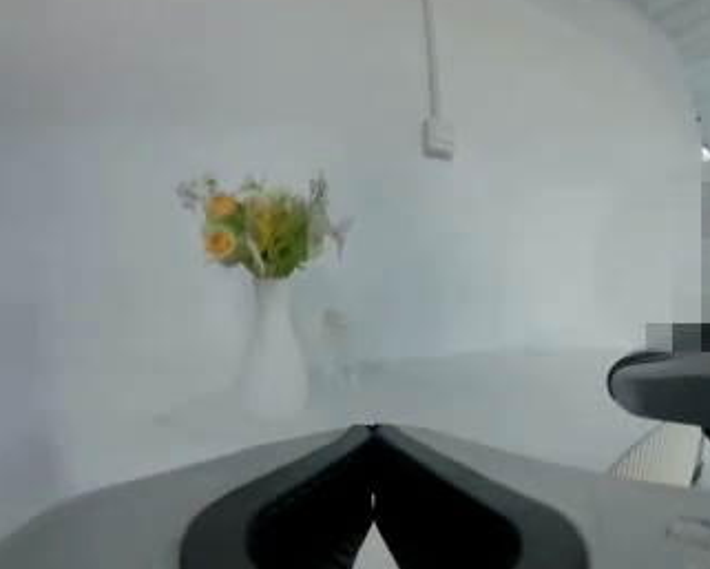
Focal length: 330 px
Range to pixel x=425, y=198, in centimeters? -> 83.6
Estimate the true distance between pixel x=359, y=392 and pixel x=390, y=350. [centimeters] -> 23.7
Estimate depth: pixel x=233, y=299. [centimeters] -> 71.8
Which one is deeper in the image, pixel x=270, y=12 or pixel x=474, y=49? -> pixel x=474, y=49
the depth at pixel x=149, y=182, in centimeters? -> 67.2
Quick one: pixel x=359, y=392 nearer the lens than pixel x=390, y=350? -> Yes.
